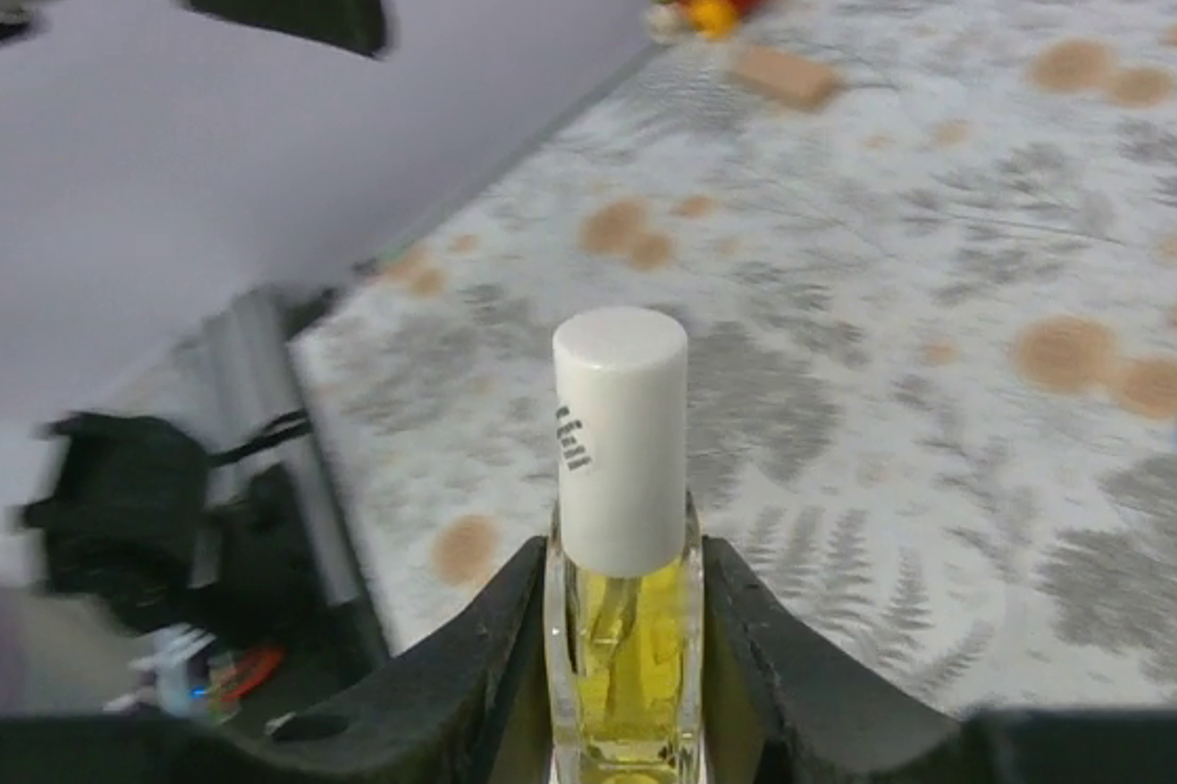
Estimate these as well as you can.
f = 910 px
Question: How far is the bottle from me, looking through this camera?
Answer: Looks like 11.2cm.

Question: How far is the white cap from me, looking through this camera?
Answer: Looks like 10.1cm.

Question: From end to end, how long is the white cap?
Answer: Approximately 3.2cm.

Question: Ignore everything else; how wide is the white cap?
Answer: Around 1.5cm, I'd say.

